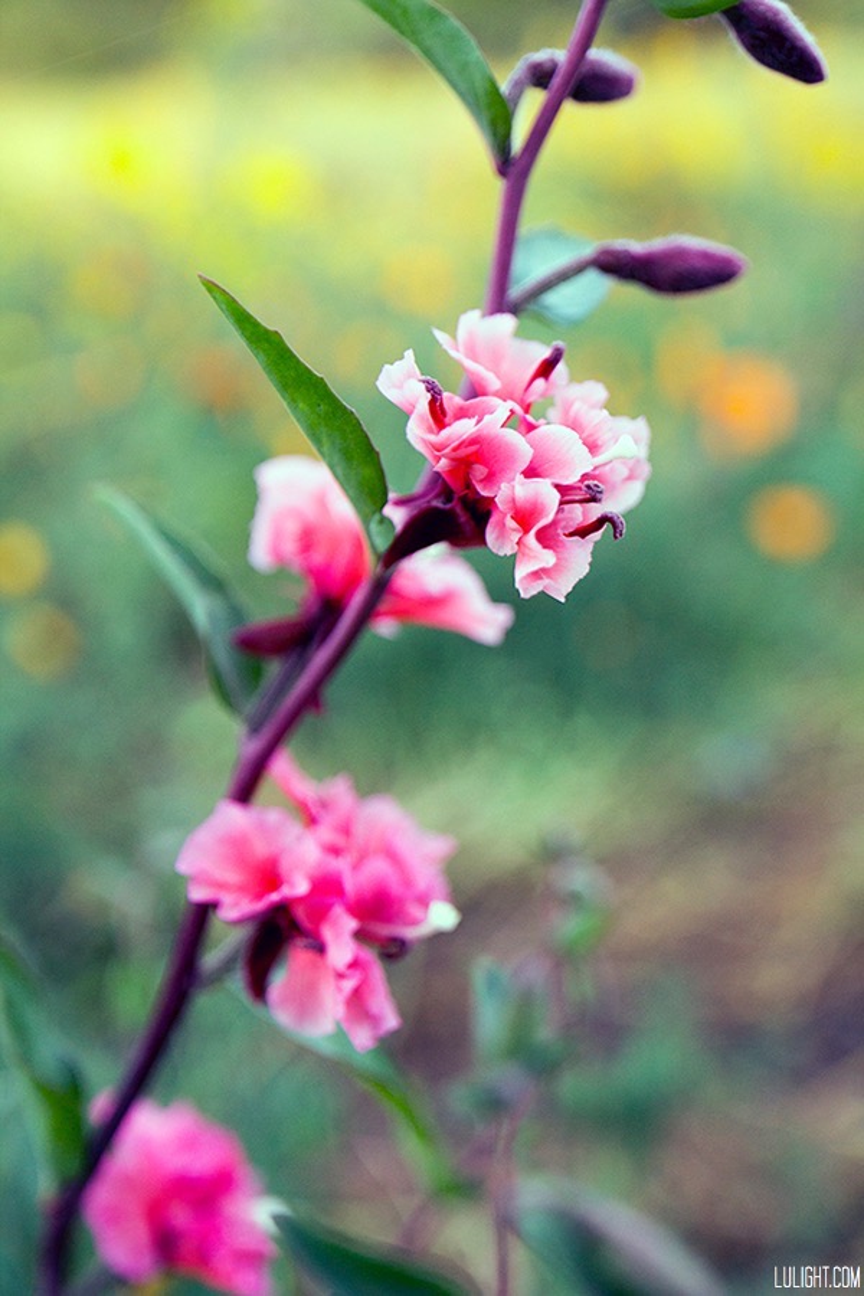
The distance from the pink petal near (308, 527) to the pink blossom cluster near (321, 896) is 2.1 inches.
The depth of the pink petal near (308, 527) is 11.1 inches.
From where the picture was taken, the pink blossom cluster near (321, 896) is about 10.2 inches away.
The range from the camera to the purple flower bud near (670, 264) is 10.2 inches.
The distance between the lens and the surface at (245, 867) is 10.2 inches.
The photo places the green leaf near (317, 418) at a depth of 9.1 inches.
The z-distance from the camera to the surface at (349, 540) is 11.0 inches.
